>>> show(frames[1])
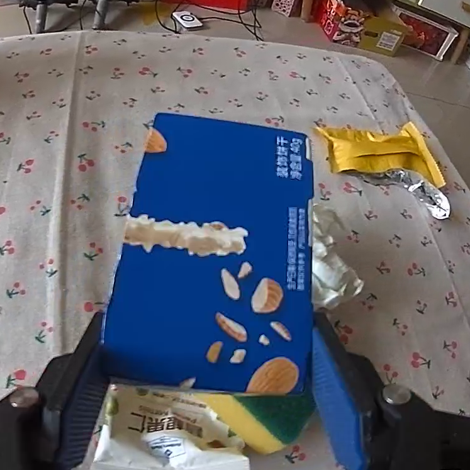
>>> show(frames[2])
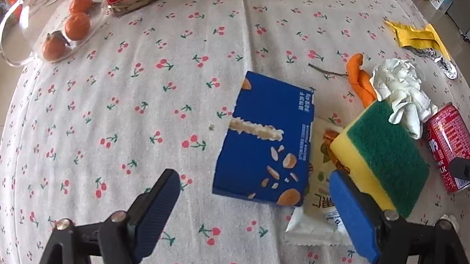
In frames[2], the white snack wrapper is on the right.
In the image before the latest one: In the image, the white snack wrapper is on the left.
